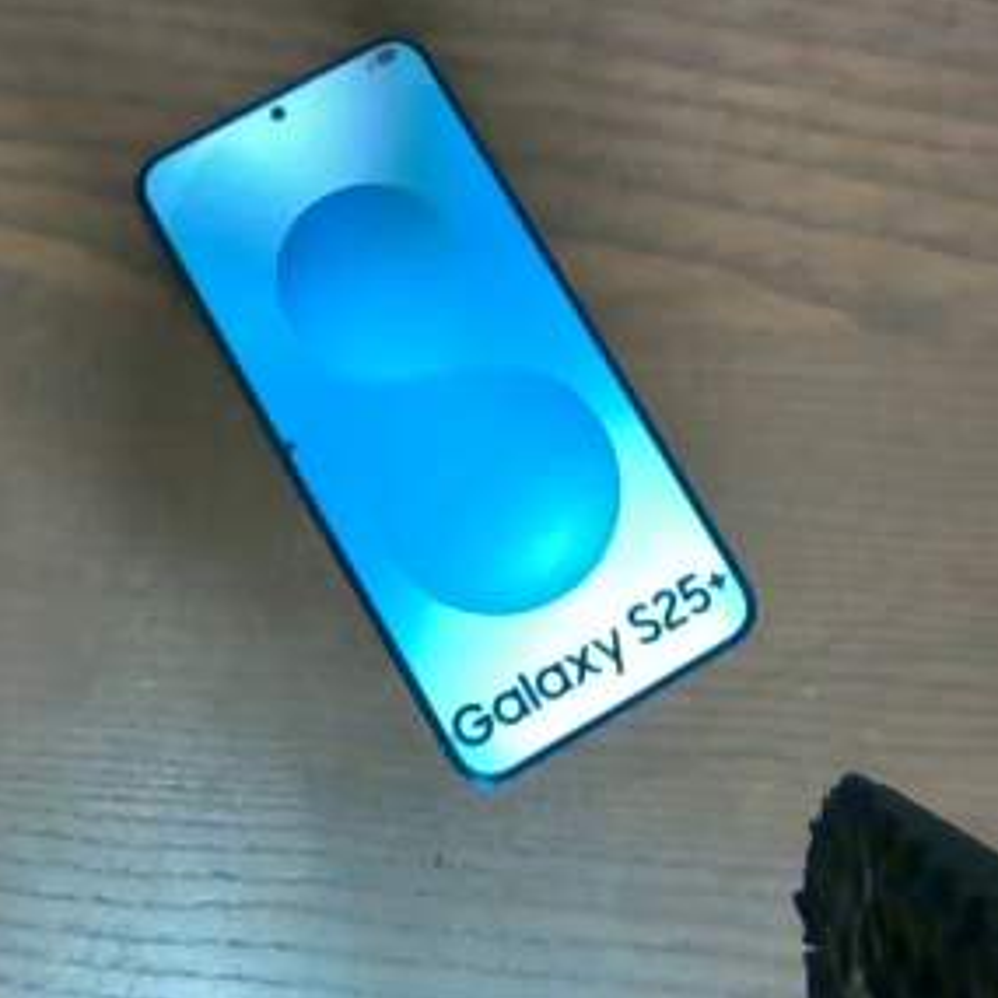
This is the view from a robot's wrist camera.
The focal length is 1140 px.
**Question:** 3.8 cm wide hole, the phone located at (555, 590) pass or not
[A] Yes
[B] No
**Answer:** B

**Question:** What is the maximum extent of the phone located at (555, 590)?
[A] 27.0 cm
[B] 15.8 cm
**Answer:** B

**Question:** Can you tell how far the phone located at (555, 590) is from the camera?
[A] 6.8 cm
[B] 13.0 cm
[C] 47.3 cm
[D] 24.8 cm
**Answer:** D

